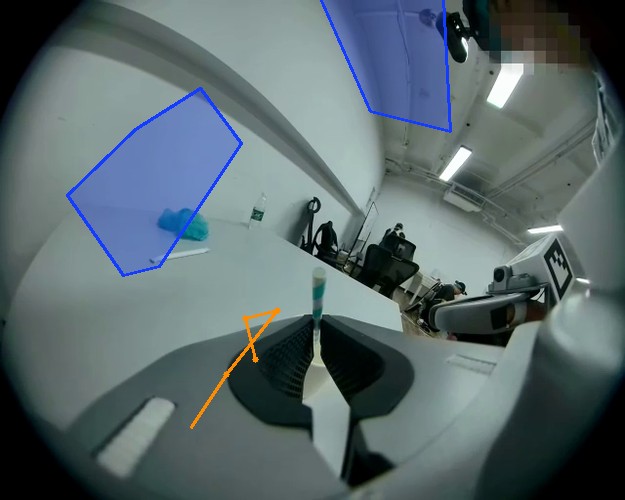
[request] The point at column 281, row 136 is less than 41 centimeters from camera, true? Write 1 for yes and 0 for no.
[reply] 0
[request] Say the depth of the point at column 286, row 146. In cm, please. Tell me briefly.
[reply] About 104.2 centimeters from the camera.
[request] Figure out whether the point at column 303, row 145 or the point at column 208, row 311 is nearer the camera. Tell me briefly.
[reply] Closer: the point at column 208, row 311
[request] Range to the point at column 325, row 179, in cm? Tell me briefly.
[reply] Around 175.3 centimeters.
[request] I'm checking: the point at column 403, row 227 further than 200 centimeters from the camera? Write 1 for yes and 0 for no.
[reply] 1
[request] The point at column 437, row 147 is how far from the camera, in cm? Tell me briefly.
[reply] Roughly 212.7 centimeters from the viewpoint.
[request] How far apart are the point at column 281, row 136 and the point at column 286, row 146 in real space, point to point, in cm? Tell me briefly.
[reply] 10.5 centimeters or so.
